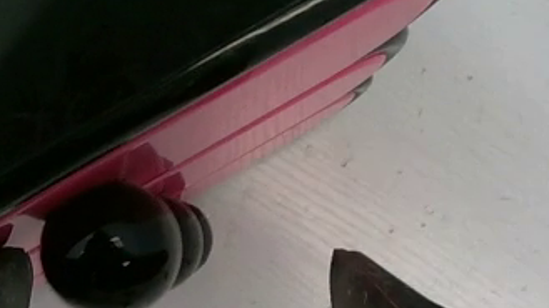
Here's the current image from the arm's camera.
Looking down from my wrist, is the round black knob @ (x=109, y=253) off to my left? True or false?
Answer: True
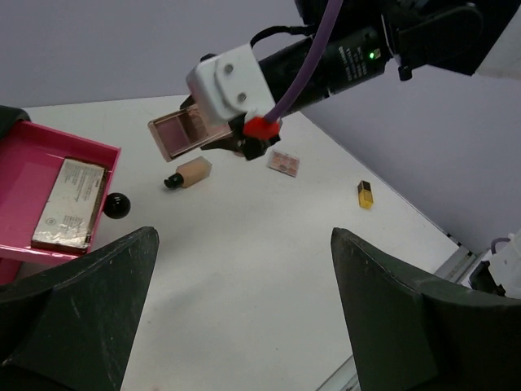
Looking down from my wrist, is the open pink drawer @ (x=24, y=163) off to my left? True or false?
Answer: True
